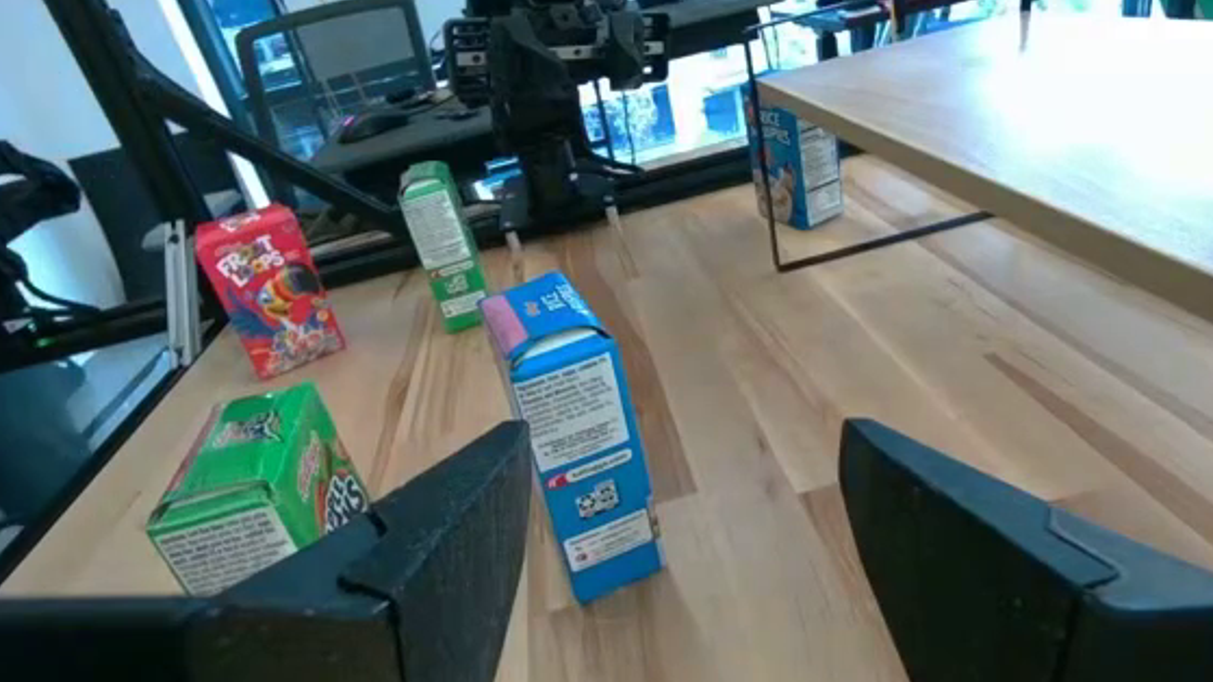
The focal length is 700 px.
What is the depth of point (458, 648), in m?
0.075
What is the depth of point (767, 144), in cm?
59.6
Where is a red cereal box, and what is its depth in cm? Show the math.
Pixel: (250, 246)
Endpoints: (237, 215), (298, 363)
Size in pixels = sqrt((298 - 237)^2 + (363 - 215)^2) = 160 px
True size ≈ 12.9 cm
Distance = focal length * true size / size in pixels = 700 * 12.9 / 160 = 56.4 cm
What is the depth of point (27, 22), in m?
2.976
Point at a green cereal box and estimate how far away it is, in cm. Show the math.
Pixel: (437, 226)
Endpoints: (417, 164), (470, 324)
Size in pixels = sqrt((470 - 417)^2 + (324 - 164)^2) = 169 px
True size ≈ 13.6 cm
Distance = focal length * true size / size in pixels = 700 * 13.6 / 169 = 56.3 cm
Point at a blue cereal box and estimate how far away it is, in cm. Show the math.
Pixel: (799, 144)
Endpoints: (751, 168), (837, 157)
Size in pixels = sqrt((837 - 751)^2 + (168 - 157)^2) = 87 px
True size ≈ 7.1 cm
Distance = focal length * true size / size in pixels = 700 * 7.1 / 87 = 57.1 cm
